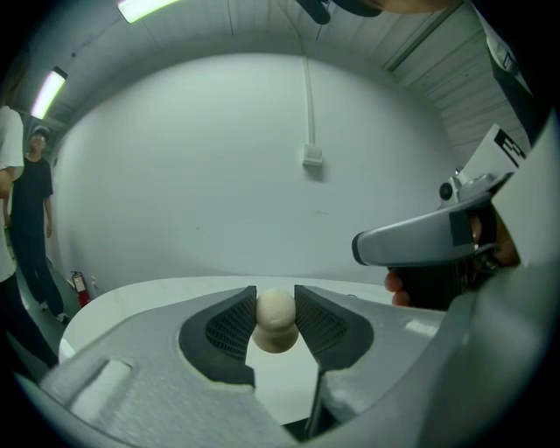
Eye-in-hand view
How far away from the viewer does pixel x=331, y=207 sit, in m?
Roughly 0.602 meters.

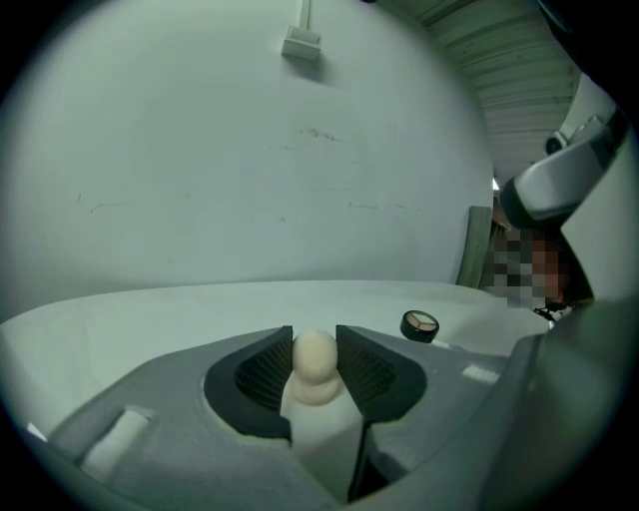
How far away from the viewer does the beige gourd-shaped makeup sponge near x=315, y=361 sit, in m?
Roughly 0.098 meters.

